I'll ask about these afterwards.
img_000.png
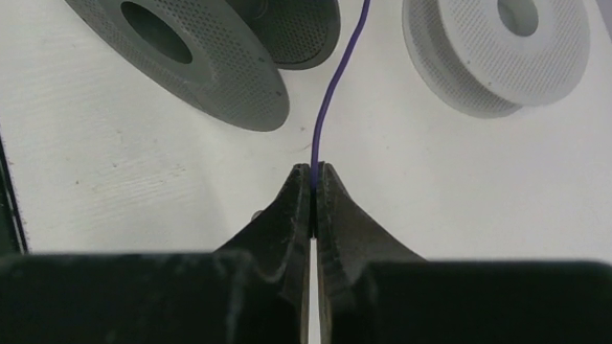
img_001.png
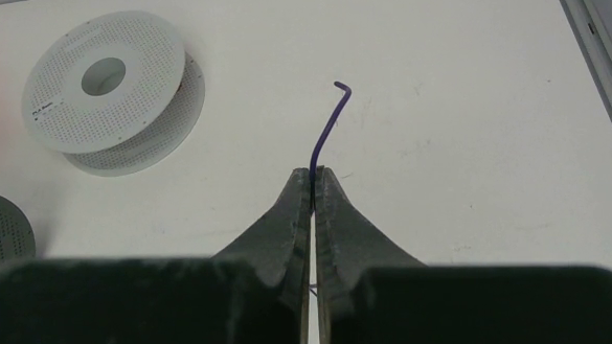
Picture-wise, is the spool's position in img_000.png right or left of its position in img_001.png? right
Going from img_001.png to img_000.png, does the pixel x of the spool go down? no
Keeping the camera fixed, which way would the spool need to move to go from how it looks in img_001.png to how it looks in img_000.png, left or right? right
